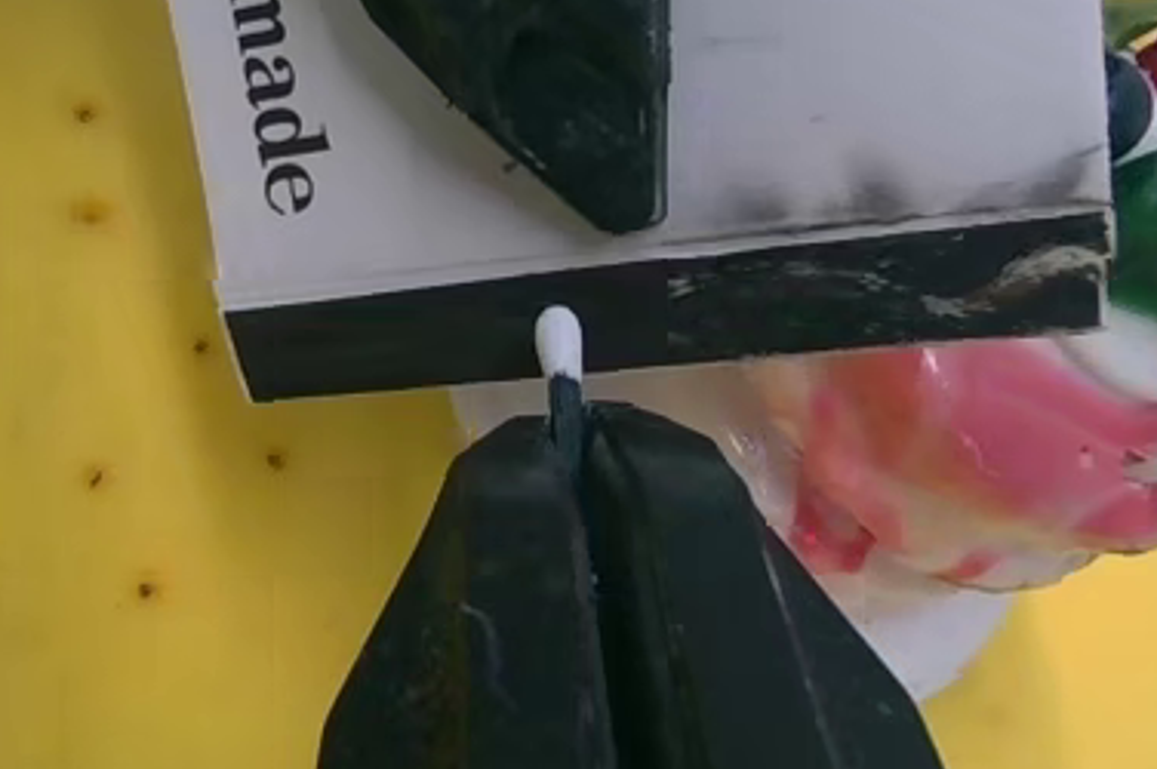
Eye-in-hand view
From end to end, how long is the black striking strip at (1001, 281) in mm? 78 millimeters
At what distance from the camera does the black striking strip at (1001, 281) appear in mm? 99 millimeters
